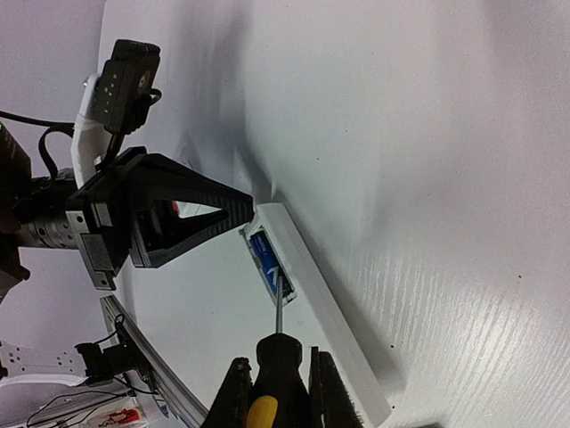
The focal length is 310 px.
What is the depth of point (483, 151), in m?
0.108
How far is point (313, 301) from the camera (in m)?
0.166
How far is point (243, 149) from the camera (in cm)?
21.9
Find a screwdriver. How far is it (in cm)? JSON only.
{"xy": [280, 396], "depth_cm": 7.3}
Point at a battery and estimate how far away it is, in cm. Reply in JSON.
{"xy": [272, 271], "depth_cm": 18.3}
